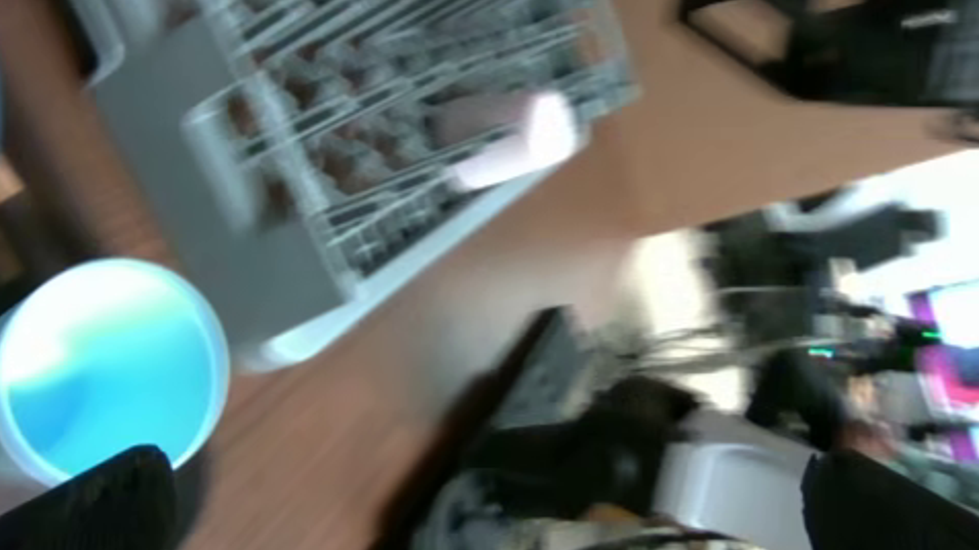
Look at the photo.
[request] From the tips of the fingers, how far forward along the approach axis is the light-blue cup? Use a full sentence.
[reply] For the fingertips to be even with the light-blue cup, the arm must advance 15.6 cm.
[request] What lateral correction lines the TCP up with the light-blue cup? Use a full sentence.
[reply] The left/right displacement of the light-blue cup relative to the tool tip is 17.0 cm left.
